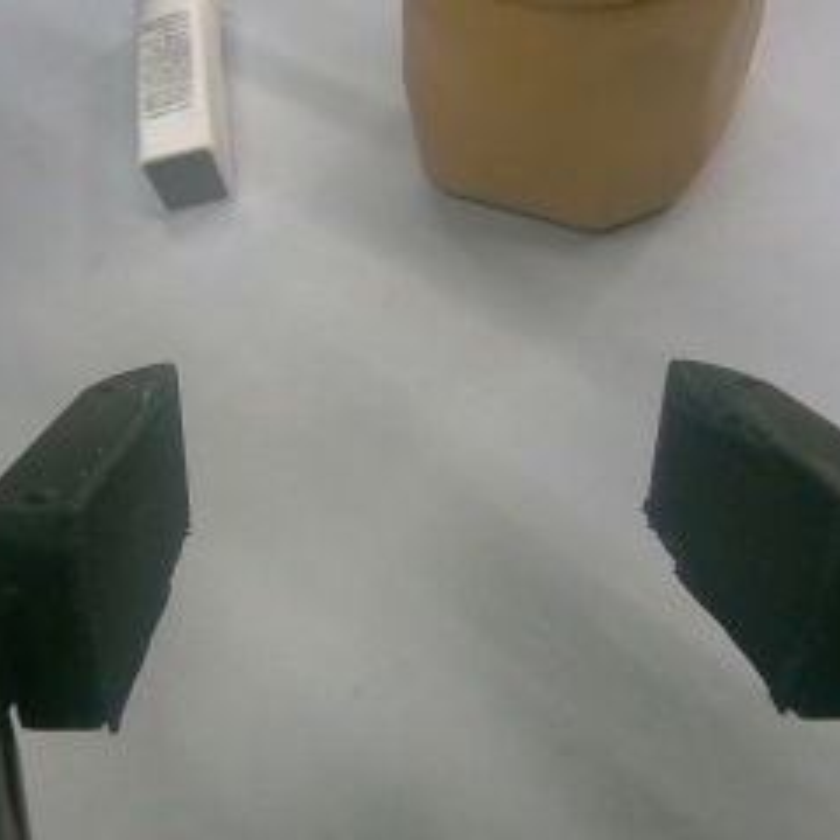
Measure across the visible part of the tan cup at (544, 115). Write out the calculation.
True size: about 6.4 cm
Edge pixels: (414, 115), (729, 115)
Size in the image = 729 - 414 = 315 px
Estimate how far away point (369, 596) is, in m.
0.141
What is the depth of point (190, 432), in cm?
16.5
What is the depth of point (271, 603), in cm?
14.3
